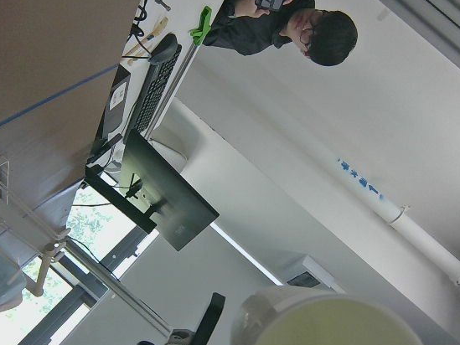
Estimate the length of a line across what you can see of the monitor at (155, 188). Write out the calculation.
Physical size ~ 31.3 cm
Edge pixels: (123, 156), (199, 233)
Size in the image = sqrt((199 - 123)**2 + (233 - 156)**2) = 108 px
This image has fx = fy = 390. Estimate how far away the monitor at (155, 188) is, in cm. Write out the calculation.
Depth = focal length * physical size / size in the image = 390 * 31.3 / 108 = 113.0 cm
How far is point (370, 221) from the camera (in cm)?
251.5
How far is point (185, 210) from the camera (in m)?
1.078
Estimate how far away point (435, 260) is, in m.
2.469
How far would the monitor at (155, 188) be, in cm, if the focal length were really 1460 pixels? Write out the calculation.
Depth = focal length * physical size / size in the image = 1460 * 31.3 / 108 = 423.1 cm
